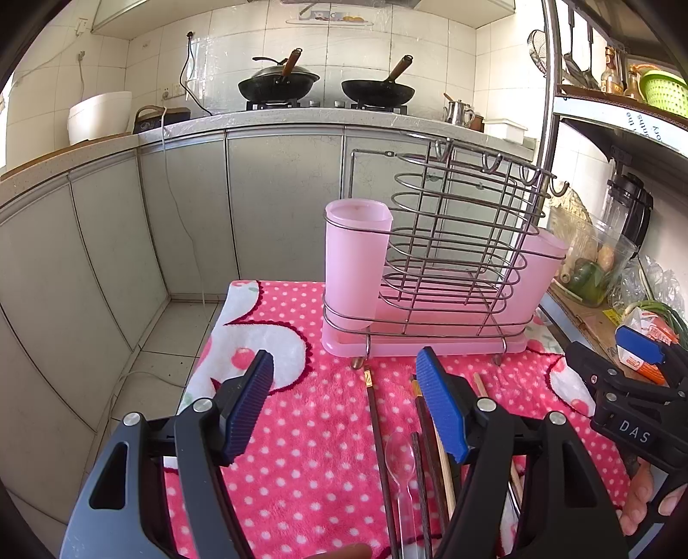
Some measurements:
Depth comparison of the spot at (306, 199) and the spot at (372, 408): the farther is the spot at (306, 199).
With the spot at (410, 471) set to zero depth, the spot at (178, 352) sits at 0.646 m.
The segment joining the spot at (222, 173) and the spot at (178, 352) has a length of 0.667 m.
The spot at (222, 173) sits 0.779 m from the camera.
